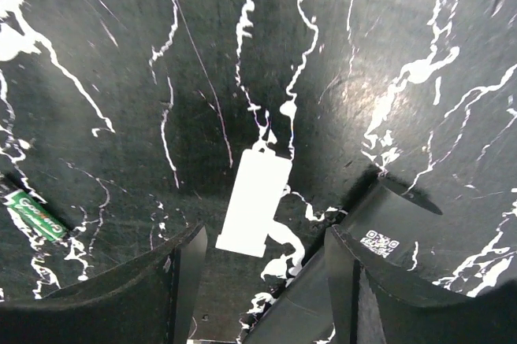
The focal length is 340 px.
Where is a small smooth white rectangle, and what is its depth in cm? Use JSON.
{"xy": [262, 173], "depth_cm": 16.7}
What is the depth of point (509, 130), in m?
0.155
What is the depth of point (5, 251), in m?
0.194
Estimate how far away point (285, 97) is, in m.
0.146
